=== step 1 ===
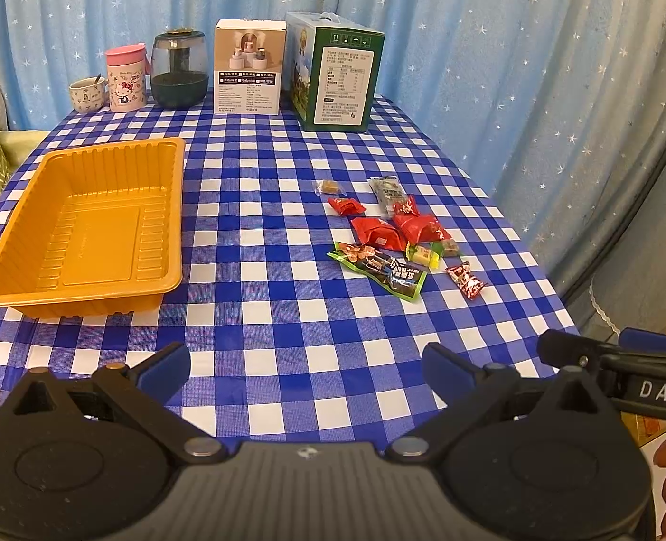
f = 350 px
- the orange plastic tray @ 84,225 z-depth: 0.370 meters
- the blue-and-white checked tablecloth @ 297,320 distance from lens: 0.345 meters
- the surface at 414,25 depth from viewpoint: 0.747 meters
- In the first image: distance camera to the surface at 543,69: 0.793 meters
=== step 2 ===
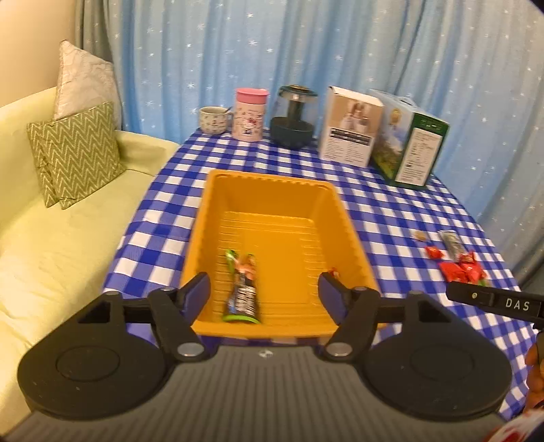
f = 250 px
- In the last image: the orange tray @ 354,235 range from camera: 0.331 meters
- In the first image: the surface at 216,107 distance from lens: 0.623 meters
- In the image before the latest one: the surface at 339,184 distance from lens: 0.519 meters
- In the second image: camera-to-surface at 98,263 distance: 0.679 meters
